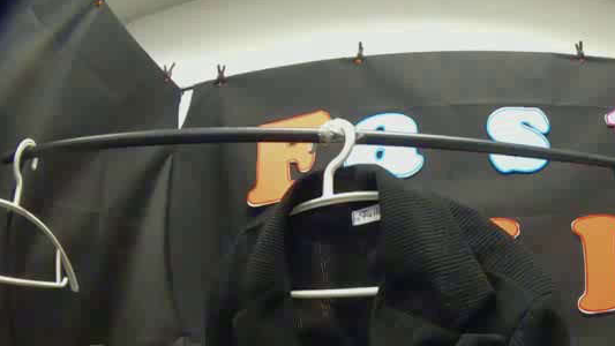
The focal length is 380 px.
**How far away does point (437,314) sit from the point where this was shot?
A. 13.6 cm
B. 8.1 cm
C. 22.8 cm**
C. 22.8 cm

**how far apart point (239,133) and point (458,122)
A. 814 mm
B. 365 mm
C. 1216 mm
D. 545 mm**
A. 814 mm

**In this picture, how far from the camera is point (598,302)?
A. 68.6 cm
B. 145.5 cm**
A. 68.6 cm

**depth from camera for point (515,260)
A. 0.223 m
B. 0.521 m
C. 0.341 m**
A. 0.223 m

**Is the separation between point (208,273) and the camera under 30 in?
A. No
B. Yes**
A. No

